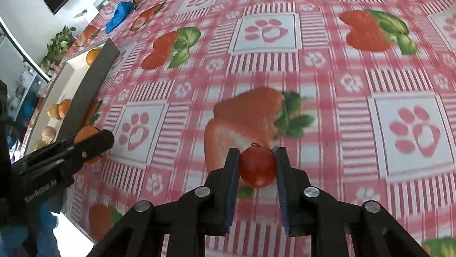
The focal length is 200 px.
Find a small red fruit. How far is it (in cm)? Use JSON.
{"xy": [257, 170], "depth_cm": 10.3}
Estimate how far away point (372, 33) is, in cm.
17.8
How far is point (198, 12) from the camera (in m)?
0.276
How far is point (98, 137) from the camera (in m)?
0.136
